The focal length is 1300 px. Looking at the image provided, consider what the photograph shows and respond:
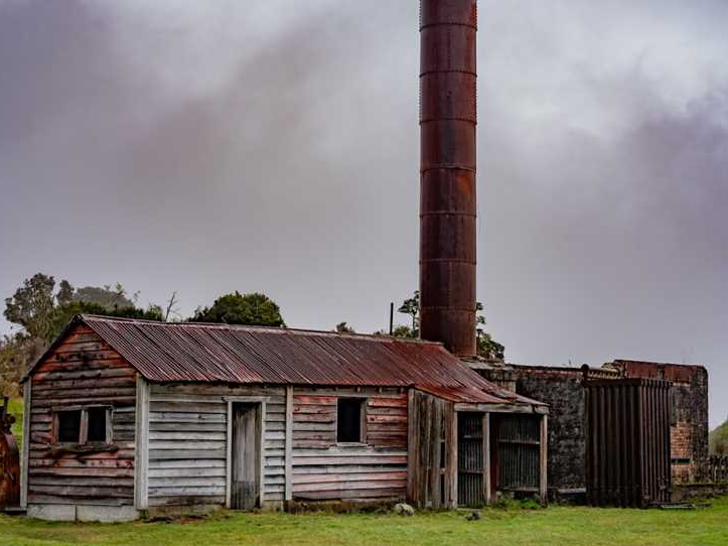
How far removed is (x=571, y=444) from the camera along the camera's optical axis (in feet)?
110

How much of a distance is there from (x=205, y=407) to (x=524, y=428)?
906cm

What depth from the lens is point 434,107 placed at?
38.7 m

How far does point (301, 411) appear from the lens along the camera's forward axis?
27.9 m

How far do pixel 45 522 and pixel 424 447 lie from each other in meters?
8.45

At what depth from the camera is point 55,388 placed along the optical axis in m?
27.7

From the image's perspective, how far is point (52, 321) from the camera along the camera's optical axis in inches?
2473

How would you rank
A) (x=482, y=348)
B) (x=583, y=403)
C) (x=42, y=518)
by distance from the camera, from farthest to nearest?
1. (x=482, y=348)
2. (x=583, y=403)
3. (x=42, y=518)

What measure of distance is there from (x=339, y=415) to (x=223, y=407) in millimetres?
3292

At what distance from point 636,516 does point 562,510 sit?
2258 millimetres

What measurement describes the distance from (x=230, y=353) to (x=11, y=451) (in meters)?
5.09

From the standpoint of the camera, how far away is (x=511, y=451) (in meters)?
31.9

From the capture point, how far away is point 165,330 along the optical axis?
28.3 m

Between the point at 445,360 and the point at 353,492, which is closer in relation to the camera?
the point at 353,492

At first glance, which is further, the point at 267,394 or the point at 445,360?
the point at 445,360

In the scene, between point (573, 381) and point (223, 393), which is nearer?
point (223, 393)

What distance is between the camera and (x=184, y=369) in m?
26.3

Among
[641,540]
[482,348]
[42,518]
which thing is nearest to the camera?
[641,540]

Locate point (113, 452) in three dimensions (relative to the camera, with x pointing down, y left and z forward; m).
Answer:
(3.55, 4.96, 25.78)

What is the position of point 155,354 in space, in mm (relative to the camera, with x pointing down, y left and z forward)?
(1657, 4261, 26645)

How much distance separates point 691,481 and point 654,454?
26.8 ft

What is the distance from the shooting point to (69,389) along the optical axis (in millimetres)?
27254

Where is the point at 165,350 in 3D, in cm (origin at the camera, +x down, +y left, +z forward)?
(160, 412, 2708)
